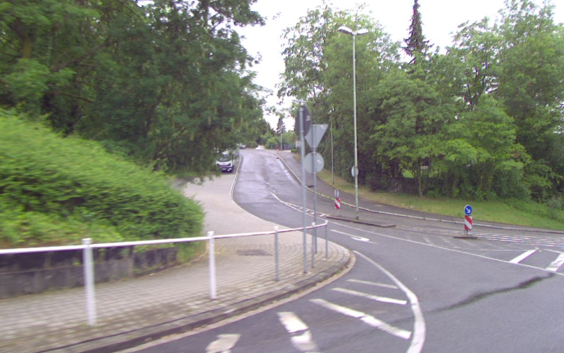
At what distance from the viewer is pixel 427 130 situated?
140 feet

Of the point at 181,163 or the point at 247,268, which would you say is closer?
the point at 247,268

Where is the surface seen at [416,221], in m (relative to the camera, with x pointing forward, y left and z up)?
(29.19, -7.94, -2.58)

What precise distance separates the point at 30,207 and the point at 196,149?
21.8 feet

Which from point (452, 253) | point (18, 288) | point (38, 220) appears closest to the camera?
point (18, 288)

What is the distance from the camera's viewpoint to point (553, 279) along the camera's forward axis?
34.1 ft

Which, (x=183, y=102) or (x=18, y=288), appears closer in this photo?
(x=18, y=288)

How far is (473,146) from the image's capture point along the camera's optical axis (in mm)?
33567

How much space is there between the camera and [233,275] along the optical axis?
8863 mm

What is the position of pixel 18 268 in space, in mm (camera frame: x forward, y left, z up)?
(6333, 3660, -1230)

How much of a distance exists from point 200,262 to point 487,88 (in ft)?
117

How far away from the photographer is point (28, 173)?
7.47 m

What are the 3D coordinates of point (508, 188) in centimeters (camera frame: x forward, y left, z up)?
(3854, -1731, -93)

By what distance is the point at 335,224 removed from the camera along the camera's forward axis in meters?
24.5

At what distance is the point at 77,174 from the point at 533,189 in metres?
39.2

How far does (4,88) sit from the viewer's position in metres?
13.1

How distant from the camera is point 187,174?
1378 centimetres

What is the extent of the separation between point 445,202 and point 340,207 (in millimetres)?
7977

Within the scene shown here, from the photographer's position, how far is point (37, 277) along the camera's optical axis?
6.53 m

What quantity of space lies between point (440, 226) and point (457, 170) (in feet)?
36.2

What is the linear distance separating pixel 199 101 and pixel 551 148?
37.2 metres

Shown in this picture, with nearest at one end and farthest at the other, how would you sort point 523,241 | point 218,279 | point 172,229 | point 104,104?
point 218,279
point 172,229
point 104,104
point 523,241

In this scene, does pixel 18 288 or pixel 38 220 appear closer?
pixel 18 288
